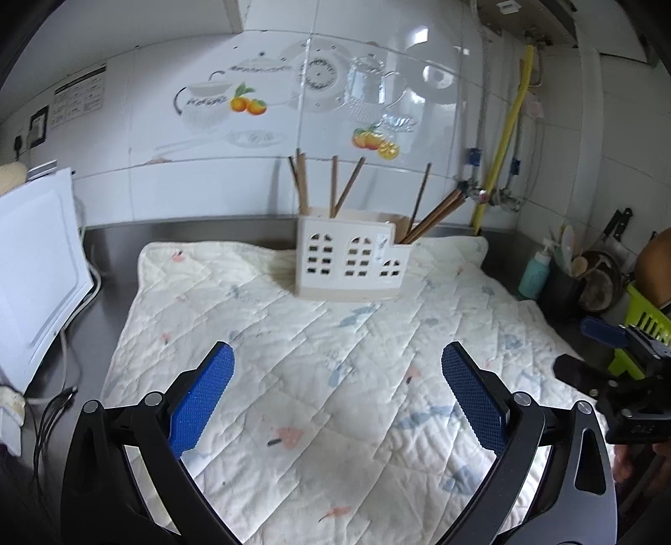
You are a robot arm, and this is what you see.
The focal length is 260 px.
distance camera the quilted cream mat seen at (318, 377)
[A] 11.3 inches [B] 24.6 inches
A
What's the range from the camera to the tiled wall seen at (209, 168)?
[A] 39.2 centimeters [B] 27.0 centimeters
A
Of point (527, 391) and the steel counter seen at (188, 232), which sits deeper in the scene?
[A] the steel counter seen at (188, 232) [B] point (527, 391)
A
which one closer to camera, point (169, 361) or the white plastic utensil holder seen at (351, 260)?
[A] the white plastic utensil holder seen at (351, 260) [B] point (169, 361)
B
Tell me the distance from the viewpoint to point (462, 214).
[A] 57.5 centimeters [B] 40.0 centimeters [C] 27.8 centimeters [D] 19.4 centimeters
A
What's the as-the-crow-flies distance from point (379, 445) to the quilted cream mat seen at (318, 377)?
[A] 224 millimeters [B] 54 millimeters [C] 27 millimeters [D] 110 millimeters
D
